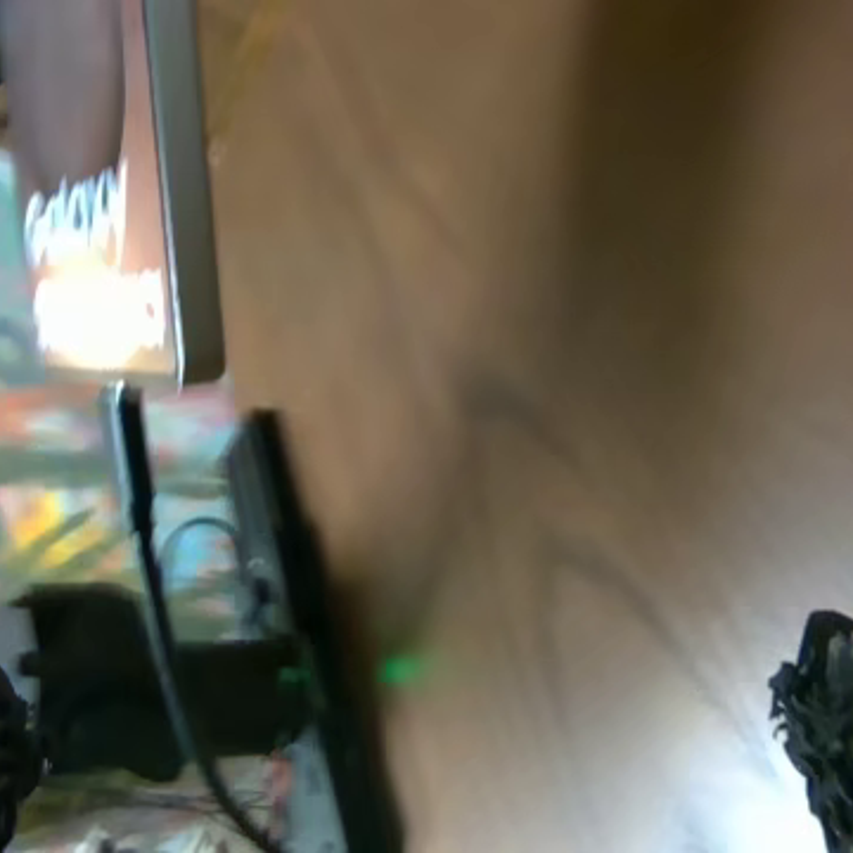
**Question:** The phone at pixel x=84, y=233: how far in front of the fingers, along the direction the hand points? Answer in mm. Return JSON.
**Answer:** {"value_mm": 68}

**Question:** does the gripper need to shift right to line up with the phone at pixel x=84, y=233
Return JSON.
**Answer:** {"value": false}

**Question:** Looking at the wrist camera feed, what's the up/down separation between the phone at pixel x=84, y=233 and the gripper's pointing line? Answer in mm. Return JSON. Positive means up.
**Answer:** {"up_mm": 45}

